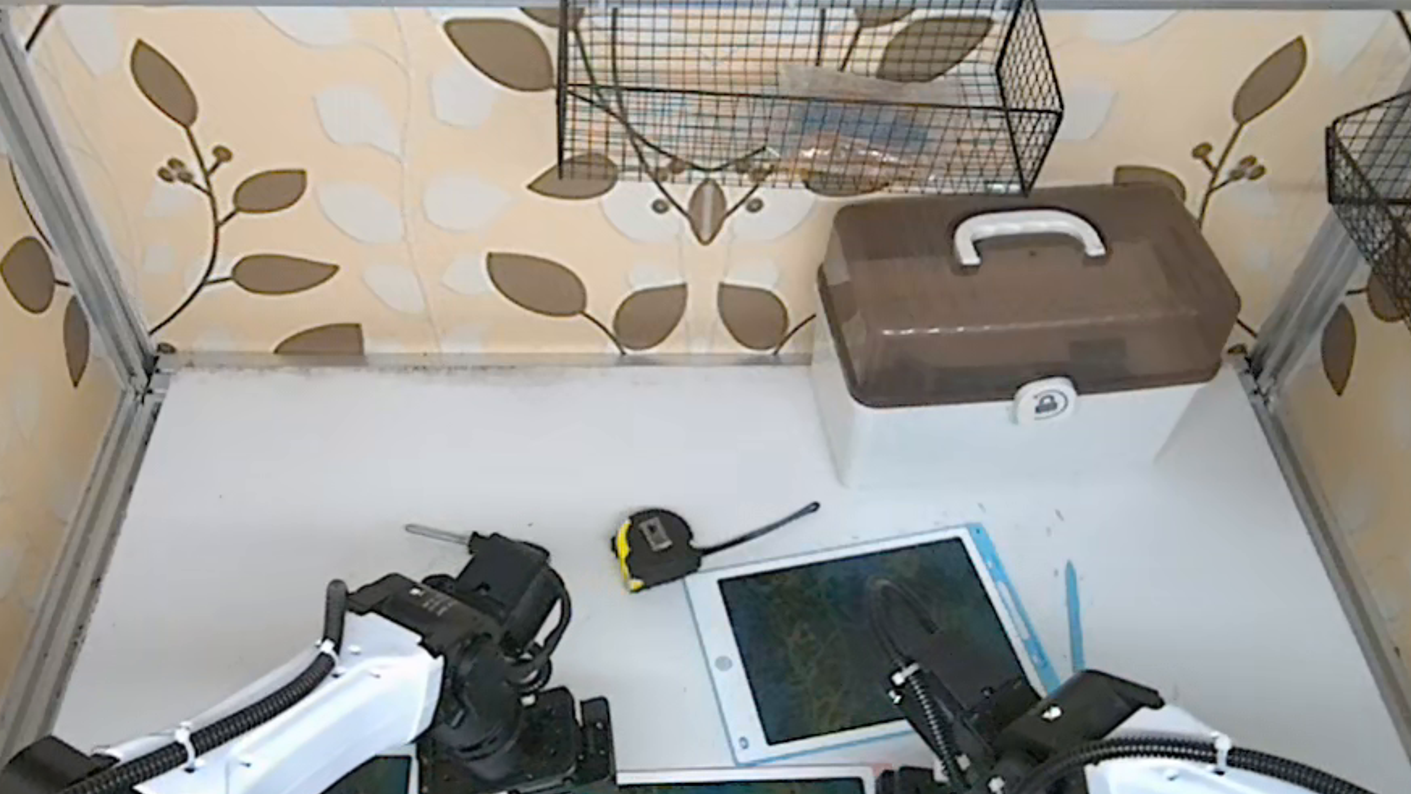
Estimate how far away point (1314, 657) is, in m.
1.02
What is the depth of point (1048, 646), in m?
1.02
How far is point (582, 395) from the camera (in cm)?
122.2
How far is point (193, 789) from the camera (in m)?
0.49
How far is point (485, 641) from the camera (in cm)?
65.8
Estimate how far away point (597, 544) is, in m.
1.07
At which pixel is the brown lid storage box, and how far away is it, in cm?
(965, 353), 108.8 cm
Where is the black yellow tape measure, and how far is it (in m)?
(650, 549), 1.047 m
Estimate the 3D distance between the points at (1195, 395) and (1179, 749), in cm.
57.5
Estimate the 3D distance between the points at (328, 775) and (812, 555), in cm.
60.5
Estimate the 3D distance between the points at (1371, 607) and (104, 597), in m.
1.16
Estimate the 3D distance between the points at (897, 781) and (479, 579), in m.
0.32
